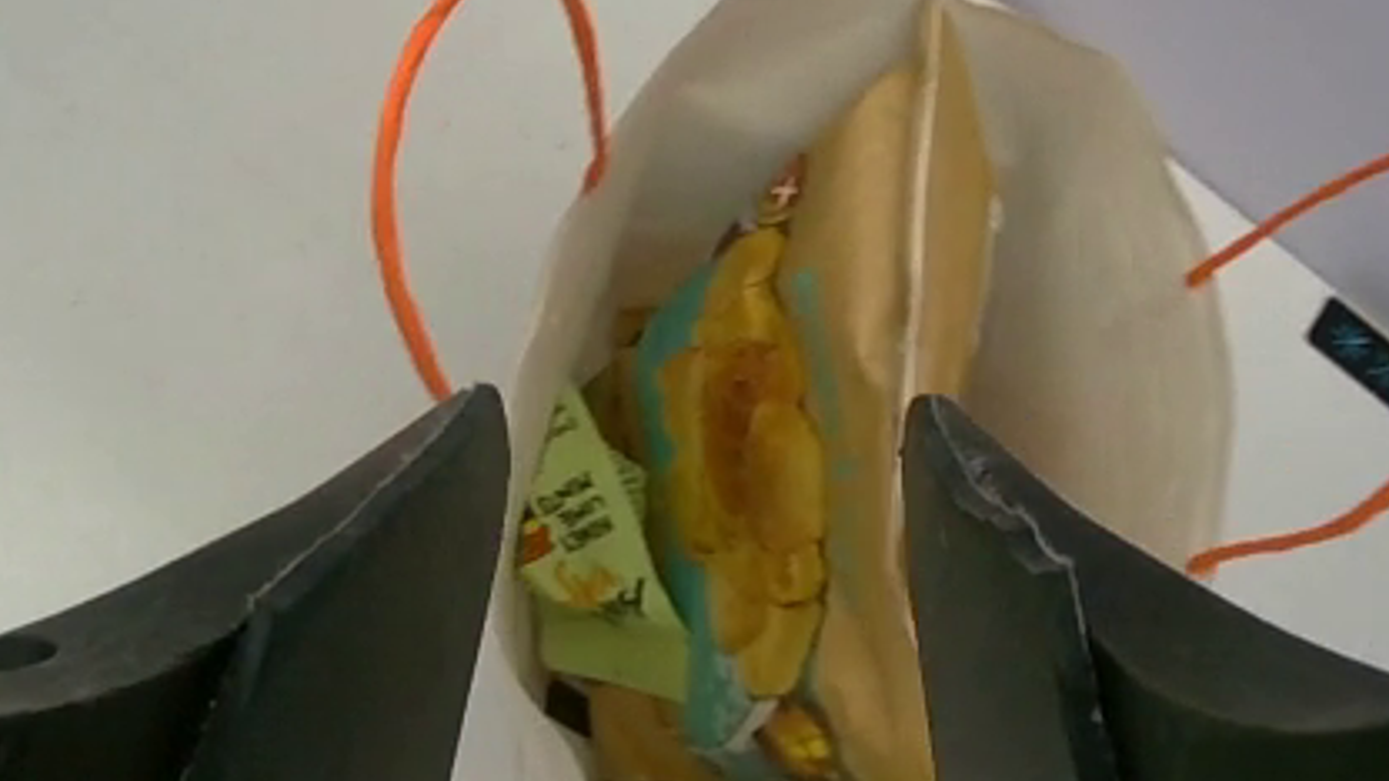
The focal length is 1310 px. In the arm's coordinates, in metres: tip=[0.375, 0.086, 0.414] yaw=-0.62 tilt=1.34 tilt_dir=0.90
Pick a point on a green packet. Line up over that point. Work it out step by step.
Green packet: pixel (612, 629)
Spot straight below the gripper: (524, 752)
Gap right in the image ≈ 0.021 m
Gap up in the image ≈ 0.030 m
Image right, in the arm's axes = (cos(yaw), sin(yaw)) = (cos(-0.62), sin(-0.62)) = (0.814, -0.581)
Image up, in the arm's axes = (-sin(yaw), cos(yaw)) = (0.581, 0.814)
Move = gap right × image right + gap up × image up = 0.021 × (0.814, -0.581) + 0.030 × (0.581, 0.814) = (0.035, 0.012) m
Target = tip + move = (0.375, 0.086) + (0.035, 0.012) = (0.410, 0.098) m
Distance to move = √(0.035² + 0.012²) = 0.037 m
Lined up to begin with (within 0.02 m)? 0.037 ≥ 0.02, so no
